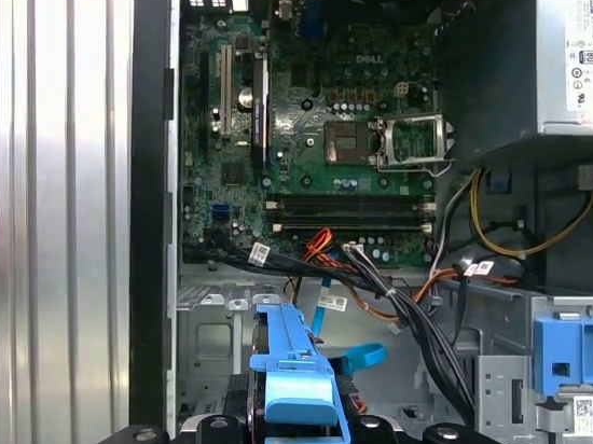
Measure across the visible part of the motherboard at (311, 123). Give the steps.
True span ~ 20.7 cm
Opposite edges: (304, 240), (317, 26)
Apparent span = sqrt((317 - 304)**2 + (240 - 26)**2) = 214 px
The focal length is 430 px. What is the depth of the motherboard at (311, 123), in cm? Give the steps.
Depth = focal length * true span / apparent span = 430 * 20.7 / 214 = 41.6 cm
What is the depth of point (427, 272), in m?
0.418
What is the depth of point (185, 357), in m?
0.421
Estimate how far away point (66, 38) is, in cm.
43.1
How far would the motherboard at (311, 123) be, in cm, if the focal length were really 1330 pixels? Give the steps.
Depth = focal length * true span / apparent span = 1330 * 20.7 / 214 = 128.6 cm
